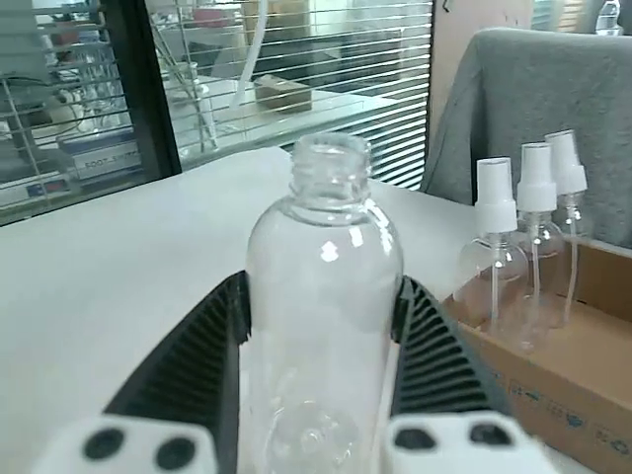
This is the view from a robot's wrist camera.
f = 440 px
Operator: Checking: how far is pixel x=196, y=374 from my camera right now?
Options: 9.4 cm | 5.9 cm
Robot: 9.4 cm
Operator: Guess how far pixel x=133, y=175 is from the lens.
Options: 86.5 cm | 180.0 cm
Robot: 86.5 cm
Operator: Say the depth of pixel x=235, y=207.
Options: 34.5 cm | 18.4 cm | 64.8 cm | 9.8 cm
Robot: 64.8 cm
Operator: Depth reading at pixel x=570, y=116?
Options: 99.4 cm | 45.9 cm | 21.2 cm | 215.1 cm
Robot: 45.9 cm
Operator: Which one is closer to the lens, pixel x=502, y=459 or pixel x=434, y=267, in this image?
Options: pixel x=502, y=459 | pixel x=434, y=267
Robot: pixel x=502, y=459
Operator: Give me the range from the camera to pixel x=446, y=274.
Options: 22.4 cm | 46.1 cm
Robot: 46.1 cm
